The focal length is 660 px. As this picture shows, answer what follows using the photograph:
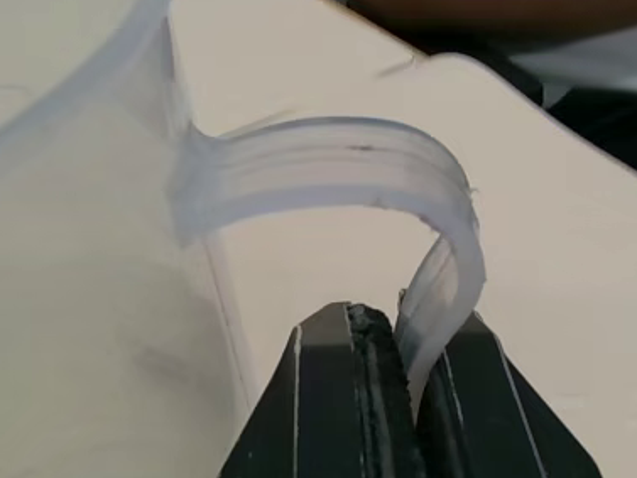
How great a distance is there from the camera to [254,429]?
0.064m

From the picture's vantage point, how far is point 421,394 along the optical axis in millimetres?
68

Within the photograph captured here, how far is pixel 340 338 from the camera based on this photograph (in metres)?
0.073

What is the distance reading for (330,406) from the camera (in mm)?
63

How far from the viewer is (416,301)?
0.077m

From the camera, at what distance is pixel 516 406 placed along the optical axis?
0.210ft

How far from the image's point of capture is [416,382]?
0.227 ft

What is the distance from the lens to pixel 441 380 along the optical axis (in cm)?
6.6

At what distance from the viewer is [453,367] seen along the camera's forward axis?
0.067 metres
